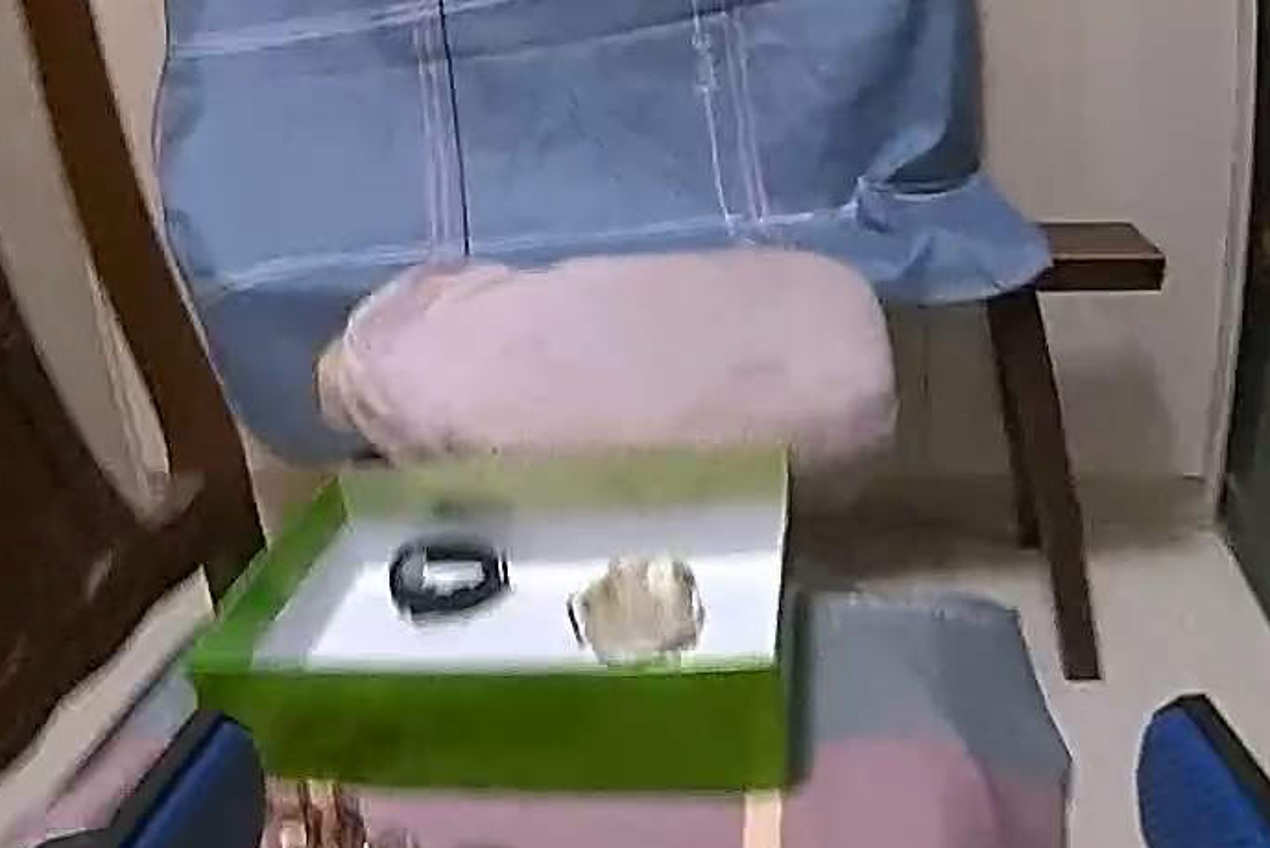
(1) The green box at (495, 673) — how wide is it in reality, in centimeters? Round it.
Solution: About 30 centimeters across.
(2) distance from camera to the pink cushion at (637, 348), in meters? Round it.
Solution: Depth: 0.78 meters.
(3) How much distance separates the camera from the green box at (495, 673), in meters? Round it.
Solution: Around 0.46 meters.
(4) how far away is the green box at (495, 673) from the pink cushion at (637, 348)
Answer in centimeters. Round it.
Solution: It comes to 36 centimeters.
